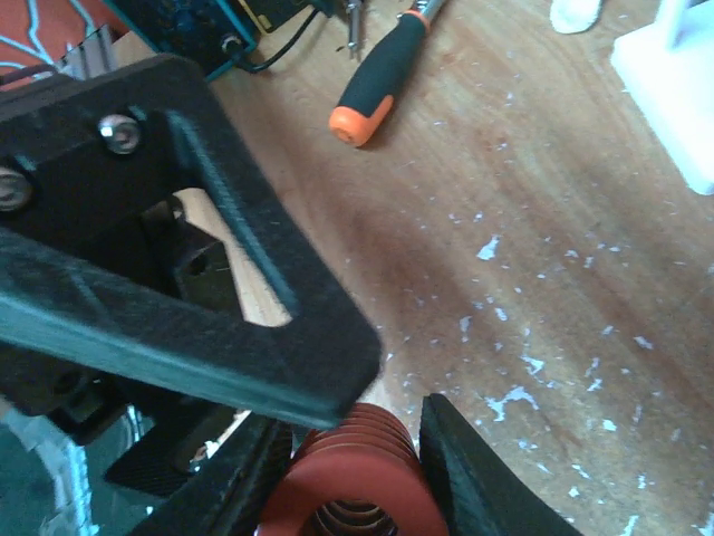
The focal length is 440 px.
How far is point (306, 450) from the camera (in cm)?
7.9
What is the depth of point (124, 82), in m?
0.08
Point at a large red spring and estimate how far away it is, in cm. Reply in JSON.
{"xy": [353, 482], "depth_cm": 7.2}
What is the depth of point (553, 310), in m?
0.26
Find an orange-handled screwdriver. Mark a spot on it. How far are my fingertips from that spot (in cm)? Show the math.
Where the fingertips would meet: at (357, 415), depth ≈ 9.6 cm
Orange-handled screwdriver: at (370, 94), depth ≈ 32.1 cm
Ahead = object depth − fingertip depth = 32.1 − 9.6 = 22.5 cm
Right of the fingertips ≈ 1.2 cm
Down from the fingertips ≈ -16.0 cm
Distance = √(ahead² + right² + down²) = √(22.5² + 1.2² + (-16.0)²) = 27.6 cm
